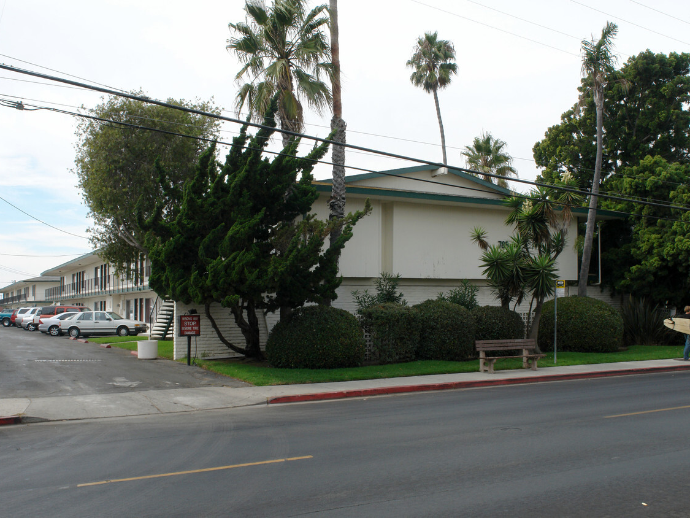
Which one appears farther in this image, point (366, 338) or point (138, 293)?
point (138, 293)

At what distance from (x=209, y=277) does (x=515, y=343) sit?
927cm

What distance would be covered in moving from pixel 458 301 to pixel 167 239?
10.2 m

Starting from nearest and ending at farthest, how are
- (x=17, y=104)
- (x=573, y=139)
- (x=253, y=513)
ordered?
(x=253, y=513) < (x=17, y=104) < (x=573, y=139)

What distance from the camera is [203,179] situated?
16.7 meters

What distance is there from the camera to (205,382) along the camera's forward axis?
14.8 m

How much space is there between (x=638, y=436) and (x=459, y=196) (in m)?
15.9

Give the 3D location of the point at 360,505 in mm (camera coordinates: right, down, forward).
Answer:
(148, 2277, 5490)

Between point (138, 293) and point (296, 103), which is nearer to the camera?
point (296, 103)

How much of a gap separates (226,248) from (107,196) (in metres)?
14.2

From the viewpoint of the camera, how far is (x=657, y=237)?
26.0 metres

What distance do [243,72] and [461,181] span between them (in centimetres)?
1043

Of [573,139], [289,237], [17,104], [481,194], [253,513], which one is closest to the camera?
[253,513]

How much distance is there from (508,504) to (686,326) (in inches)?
694

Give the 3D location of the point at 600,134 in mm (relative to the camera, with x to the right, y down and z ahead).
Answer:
(11280, -5478, 25986)

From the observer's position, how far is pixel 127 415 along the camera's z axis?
10956 mm

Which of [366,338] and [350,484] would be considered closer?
[350,484]

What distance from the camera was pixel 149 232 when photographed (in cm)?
1705

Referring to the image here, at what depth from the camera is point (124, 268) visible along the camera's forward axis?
32806 mm

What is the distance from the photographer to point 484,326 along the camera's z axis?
20.1 m

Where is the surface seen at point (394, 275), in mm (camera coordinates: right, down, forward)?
(1879, 614, 22420)

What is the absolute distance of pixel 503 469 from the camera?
22.0ft

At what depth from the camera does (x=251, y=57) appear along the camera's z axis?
1855 centimetres
